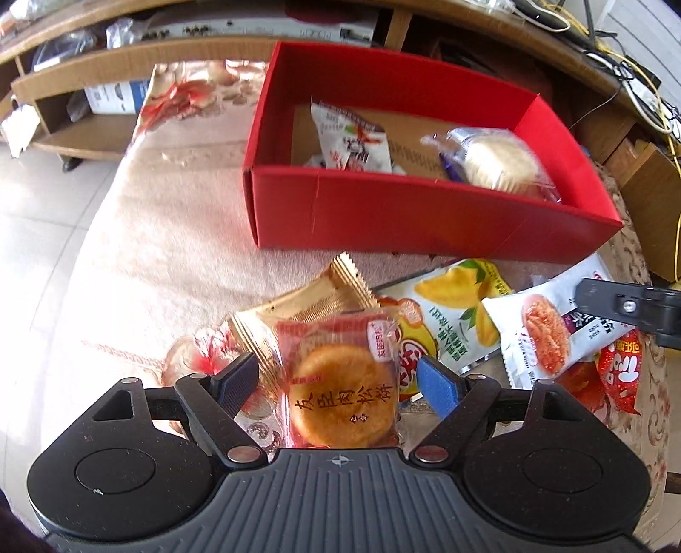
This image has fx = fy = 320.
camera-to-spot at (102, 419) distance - 6.5 centimetres.
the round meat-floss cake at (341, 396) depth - 13.5 centimetres.
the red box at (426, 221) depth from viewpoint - 17.8 centimetres.
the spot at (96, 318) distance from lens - 15.9 centimetres.
